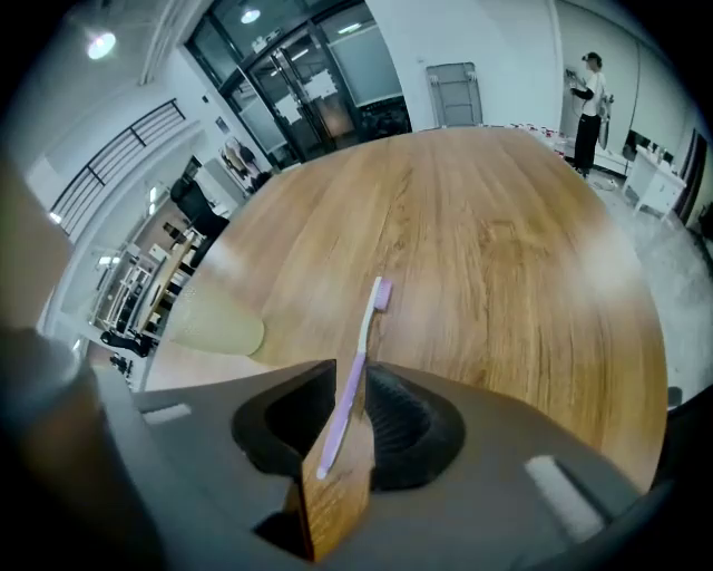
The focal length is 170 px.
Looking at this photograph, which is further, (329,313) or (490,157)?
(490,157)

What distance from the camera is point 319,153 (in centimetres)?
288.6

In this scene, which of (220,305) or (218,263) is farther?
(218,263)

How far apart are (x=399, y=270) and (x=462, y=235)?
7.7cm

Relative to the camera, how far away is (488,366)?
91mm

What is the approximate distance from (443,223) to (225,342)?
0.907 ft

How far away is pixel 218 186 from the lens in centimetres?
323.2

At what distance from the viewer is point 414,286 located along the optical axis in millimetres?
144

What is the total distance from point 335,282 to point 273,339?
9.5 centimetres

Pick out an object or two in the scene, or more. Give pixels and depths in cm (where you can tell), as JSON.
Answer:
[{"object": "toothbrush", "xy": [358, 363]}, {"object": "person", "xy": [588, 105]}, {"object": "cup", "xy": [216, 323], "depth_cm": 14.3}]

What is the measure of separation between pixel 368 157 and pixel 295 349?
438 mm

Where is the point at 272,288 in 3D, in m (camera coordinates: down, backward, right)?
(0.012, -0.219, -0.113)

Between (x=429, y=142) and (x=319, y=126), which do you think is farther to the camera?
(x=319, y=126)

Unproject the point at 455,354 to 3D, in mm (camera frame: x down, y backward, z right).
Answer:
(53, -103, 72)

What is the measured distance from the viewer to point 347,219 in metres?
0.24

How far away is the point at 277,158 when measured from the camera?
325.6cm

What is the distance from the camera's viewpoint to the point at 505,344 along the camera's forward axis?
3.59 inches

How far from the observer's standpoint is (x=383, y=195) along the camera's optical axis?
241 millimetres
